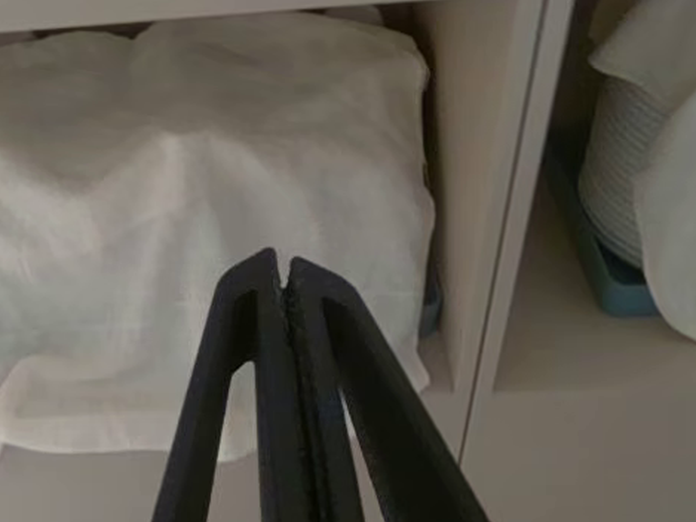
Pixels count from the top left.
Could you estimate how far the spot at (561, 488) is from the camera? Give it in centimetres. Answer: 99.7 centimetres
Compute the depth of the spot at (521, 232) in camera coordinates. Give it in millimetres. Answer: 750 millimetres
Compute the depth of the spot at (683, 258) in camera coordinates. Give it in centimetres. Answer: 88.9 centimetres
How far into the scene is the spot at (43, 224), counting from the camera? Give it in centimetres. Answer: 80.0 centimetres
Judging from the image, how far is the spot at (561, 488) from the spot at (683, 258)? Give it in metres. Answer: 0.264 metres
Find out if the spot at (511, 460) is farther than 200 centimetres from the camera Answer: no
